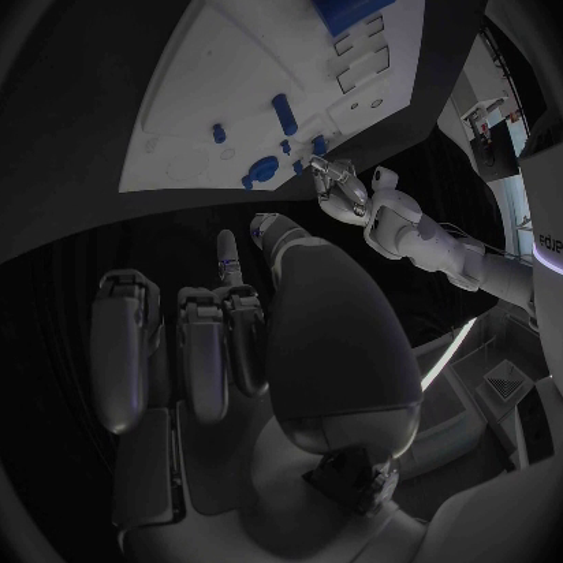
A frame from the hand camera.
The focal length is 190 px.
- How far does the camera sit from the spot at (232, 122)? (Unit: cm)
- I'd estimate 18.6 cm.
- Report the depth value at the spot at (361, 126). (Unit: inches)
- 13.1 in from the camera.
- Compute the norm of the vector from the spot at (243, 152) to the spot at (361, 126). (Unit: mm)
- Around 269 mm.
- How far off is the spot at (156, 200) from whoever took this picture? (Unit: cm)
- Depth: 28.3 cm.
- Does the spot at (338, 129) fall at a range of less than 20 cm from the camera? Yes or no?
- No
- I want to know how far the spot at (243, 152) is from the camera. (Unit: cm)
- Somewhere near 28.0 cm.
